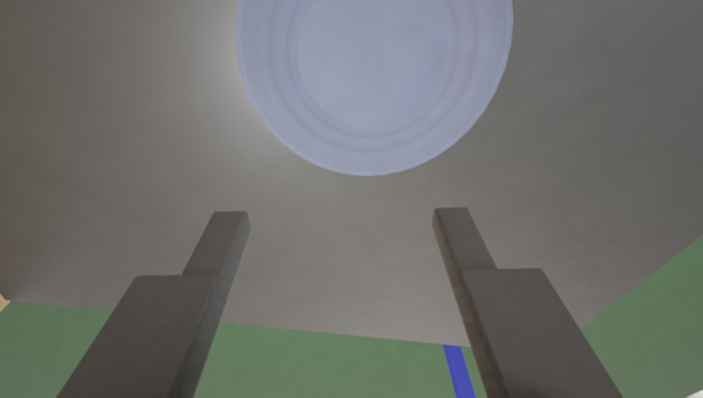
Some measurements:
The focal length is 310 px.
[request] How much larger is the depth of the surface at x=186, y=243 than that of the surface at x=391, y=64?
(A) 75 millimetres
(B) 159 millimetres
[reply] B
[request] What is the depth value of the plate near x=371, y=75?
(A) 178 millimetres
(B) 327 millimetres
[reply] B
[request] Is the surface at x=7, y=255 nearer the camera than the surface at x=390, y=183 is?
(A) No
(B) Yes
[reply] A
